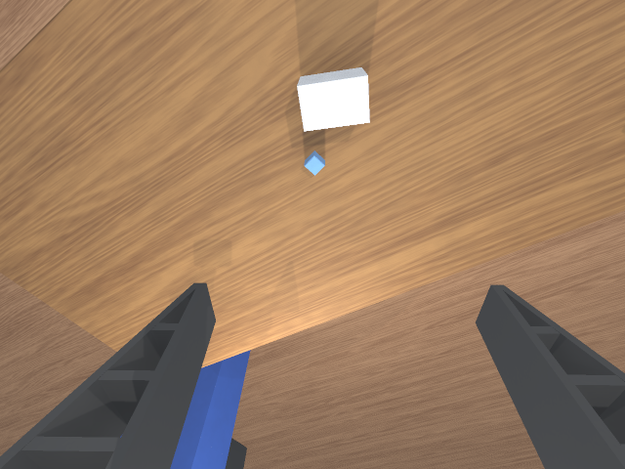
How far must the jaws travel forward to reach the level of the surface at (x=398, y=183)? Tell me briefly.
Answer:
Approximately 0.30 m.
How far laterally do the gripper fingers have to travel to be aligned with the surface at (x=371, y=154)? Tell me briefly.
Answer:
0.06 m to the right, roughly.
In a straight line, how far is the block located at (x=314, y=163) from the fingertips? Tell me briefly.
Answer:
The gap is 0.29 m.
The surface at (x=376, y=194) sits on which side of the fingers, left or right? Tell me briefly.
Answer:
It's right for the surface at (x=376, y=194).
